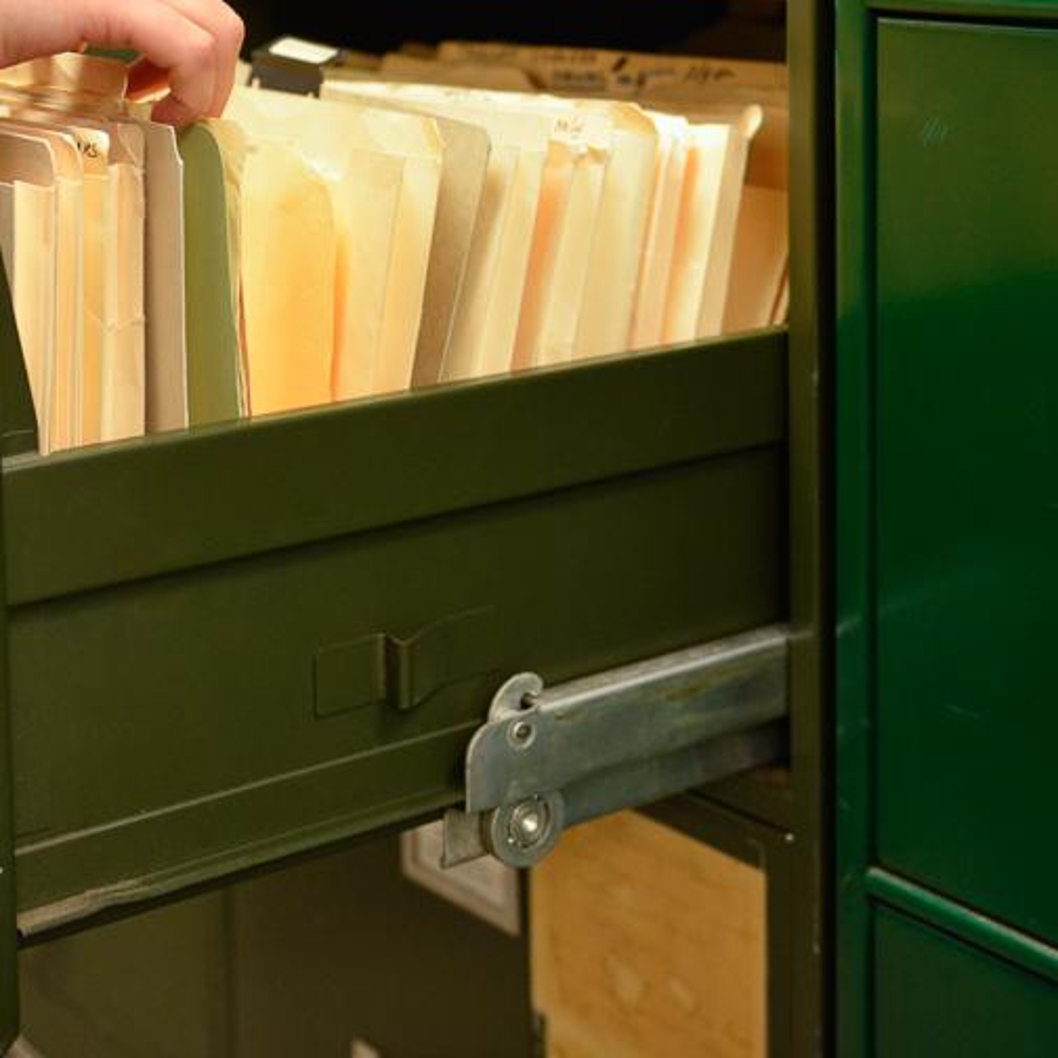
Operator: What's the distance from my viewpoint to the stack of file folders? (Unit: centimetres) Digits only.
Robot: 125
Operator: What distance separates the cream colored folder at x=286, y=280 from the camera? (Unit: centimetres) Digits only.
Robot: 125
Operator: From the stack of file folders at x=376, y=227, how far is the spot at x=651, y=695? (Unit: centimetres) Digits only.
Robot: 20
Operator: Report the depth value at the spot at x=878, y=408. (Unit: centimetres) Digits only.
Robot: 130
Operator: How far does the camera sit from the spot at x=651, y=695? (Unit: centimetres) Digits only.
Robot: 128
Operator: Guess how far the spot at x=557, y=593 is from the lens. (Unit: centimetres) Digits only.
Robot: 126
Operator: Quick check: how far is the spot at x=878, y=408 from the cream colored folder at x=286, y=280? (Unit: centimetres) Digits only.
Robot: 23
